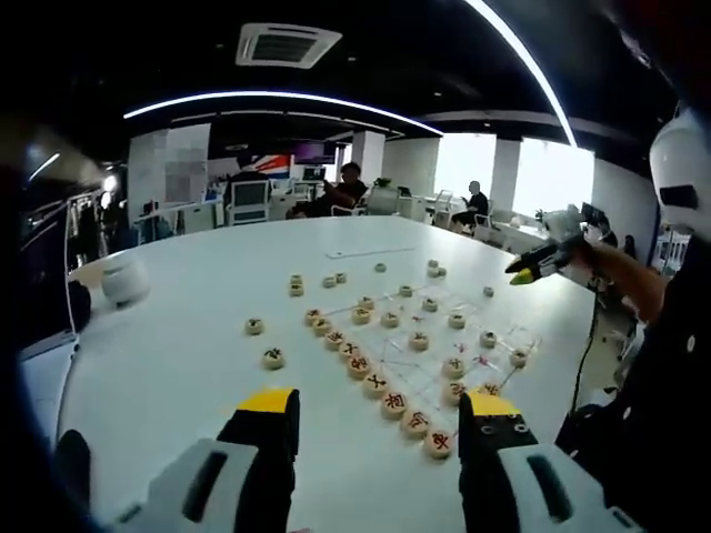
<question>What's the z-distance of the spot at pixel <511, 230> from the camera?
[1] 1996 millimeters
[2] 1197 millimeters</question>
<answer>1</answer>
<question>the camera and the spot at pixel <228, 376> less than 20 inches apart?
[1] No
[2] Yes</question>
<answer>2</answer>
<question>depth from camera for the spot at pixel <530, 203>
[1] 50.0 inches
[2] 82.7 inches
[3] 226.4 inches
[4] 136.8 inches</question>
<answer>4</answer>
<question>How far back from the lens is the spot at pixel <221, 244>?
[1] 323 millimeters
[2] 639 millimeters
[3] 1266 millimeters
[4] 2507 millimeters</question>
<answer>2</answer>
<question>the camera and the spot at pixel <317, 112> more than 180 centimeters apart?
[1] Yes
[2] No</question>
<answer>1</answer>
